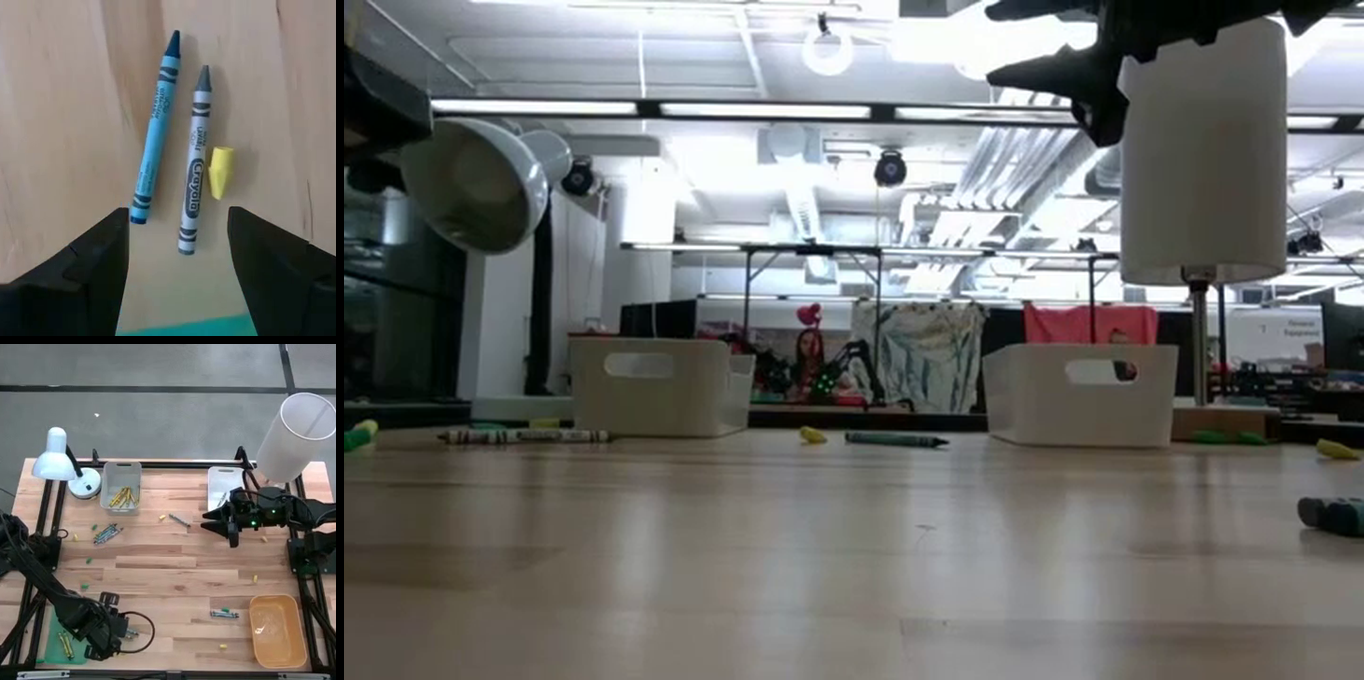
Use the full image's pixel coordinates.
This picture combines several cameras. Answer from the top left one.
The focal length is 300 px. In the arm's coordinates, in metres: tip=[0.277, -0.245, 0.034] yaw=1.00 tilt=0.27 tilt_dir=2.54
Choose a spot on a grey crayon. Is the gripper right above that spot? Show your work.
Grey crayon: pixel (194, 164)
Spot straight below the gripper: (174, 201)
Offset right in the image ≈ 0.010 m
Offset up in the image ≈ 0.020 m
Image right, in the arm's axes = (cos(yaw), sin(yaw)) = (cos(1.00), sin(1.00)) = (0.540, 0.841)
Image up, in the arm's axes = (-sin(yaw), cos(yaw)) = (-0.841, 0.540)
Move = offset right × image right + offset up × image up = 0.010 × (0.540, 0.841) + 0.020 × (-0.841, 0.540) = (-0.011, 0.019) m
Target = tip + move = (0.277, -0.245) + (-0.011, 0.019) = (0.266, -0.226) m
Distance to move = √((-0.011)² + 0.019²) = 0.022 m
Lined up (within 0.02 m)? 0.022 ≥ 0.02, so no
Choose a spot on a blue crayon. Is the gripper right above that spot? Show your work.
Blue crayon: pixel (154, 131)
Spot straight below the gripper: (174, 201)
Offset right in the image ≈ -0.009 m
Offset up in the image ≈ 0.035 m
Image right, in the arm's axes = (cos(yaw), sin(yaw)) = (cos(1.00), sin(1.00)) = (0.540, 0.841)
Image up, in the arm's axes = (-sin(yaw), cos(yaw)) = (-0.841, 0.540)
Move = offset right × image right + offset up × image up = -0.009 × (0.540, 0.841) + 0.035 × (-0.841, 0.540) = (-0.034, 0.011) m
Target = tip + move = (0.277, -0.245) + (-0.034, 0.011) = (0.243, -0.234) m
Distance to move = √((-0.034)² + 0.011²) = 0.036 m
Lined up (within 0.02 m)? 0.036 ≥ 0.02, so no
